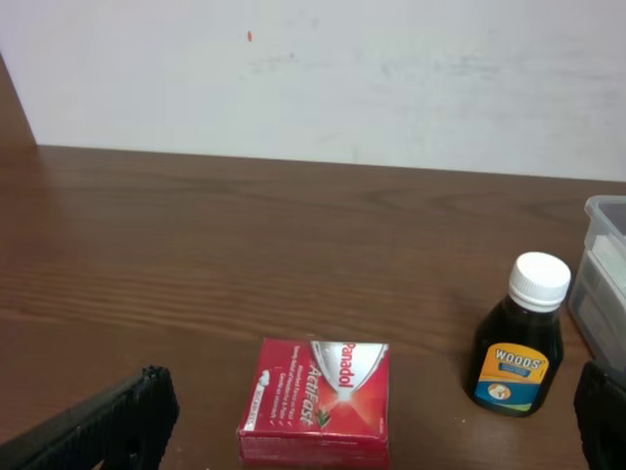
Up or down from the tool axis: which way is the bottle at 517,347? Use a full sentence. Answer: In the gripper's own frame, the vertical direction toward the bottle at 517,347 is down.
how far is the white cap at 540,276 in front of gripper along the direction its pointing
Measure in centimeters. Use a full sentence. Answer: Along the tool axis, the white cap at 540,276 sits beyond the tool tip by 12.6 centimeters.
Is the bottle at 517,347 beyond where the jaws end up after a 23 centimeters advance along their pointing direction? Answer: Nope.
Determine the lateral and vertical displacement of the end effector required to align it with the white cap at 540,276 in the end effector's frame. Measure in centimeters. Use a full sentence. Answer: Aligning the claw with the white cap at 540,276 in gripper coordinates takes 9.5 centimeters right and 4.8 centimeters down.
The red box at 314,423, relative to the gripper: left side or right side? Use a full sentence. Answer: The side of the gripper that the red box at 314,423 is on is the left.
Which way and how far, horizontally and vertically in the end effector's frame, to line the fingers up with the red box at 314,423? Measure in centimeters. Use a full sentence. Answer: Aligning the claw with the red box at 314,423 in the gripper's frame takes 2.8 centimeters left and 12.7 centimeters down.
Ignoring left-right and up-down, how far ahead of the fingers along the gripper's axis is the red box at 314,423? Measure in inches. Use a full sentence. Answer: To be level with the red box at 314,423, the gripper must still advance 3.8 inches.
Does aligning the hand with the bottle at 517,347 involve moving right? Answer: Yep.
